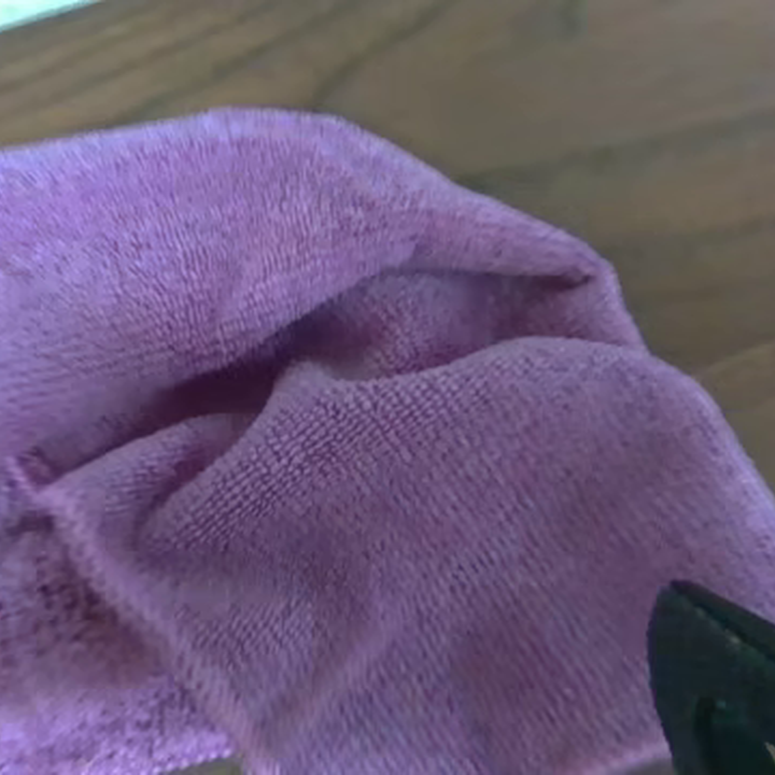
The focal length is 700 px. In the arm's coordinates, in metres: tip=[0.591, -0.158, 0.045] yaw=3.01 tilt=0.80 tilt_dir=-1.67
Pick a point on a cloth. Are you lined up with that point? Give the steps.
Cloth: pixel (175, 377)
Going straight down, the gripper lands at: (310, 644)
Gap right in the image ≈ -0.027 m
Gap up in the image ≈ 0.050 m
Image right, in the arm's axes = (cos(yaw), sin(yaw)) = (cos(3.01), sin(3.01)) = (-0.991, 0.131)
Image up, in the arm's axes = (-sin(yaw), cos(yaw)) = (-0.131, -0.991)
Move = gap right × image right + gap up × image up = -0.027 × (-0.991, 0.131) + 0.050 × (-0.131, -0.991) = (0.020, -0.053) m
New position = tip + move = (0.591, -0.158) + (0.020, -0.053) = (0.611, -0.211) m
Length of the move = √(0.020² + (-0.053)²) = 0.057 m
Lined up (within 0.02 m)? 0.057 ≥ 0.02, so no
